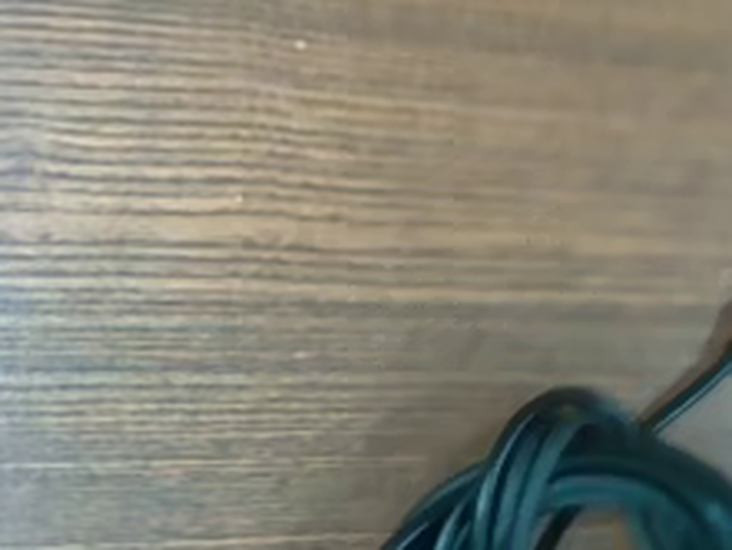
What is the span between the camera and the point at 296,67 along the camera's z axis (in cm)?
21.9

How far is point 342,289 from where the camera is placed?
0.704 feet

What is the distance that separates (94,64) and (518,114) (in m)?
0.082

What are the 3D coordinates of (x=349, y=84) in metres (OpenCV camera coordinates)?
(-0.002, -0.038, 0.220)

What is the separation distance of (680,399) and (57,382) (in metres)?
0.121

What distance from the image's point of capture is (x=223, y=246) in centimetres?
21.3

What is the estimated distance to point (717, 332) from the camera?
22.1 cm

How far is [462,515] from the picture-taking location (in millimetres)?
203

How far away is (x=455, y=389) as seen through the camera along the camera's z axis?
21.4 centimetres

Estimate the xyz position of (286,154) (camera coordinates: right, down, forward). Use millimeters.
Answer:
(-14, -23, 217)

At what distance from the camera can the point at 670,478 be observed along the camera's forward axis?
20.6 centimetres

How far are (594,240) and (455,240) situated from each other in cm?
2.9

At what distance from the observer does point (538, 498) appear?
200 millimetres

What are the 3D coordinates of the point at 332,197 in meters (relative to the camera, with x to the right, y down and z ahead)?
(-0.006, -0.015, 0.217)

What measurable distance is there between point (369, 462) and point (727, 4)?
4.96 inches

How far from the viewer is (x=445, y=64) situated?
0.222 meters

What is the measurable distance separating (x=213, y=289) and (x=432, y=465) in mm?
54

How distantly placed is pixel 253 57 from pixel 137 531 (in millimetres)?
92
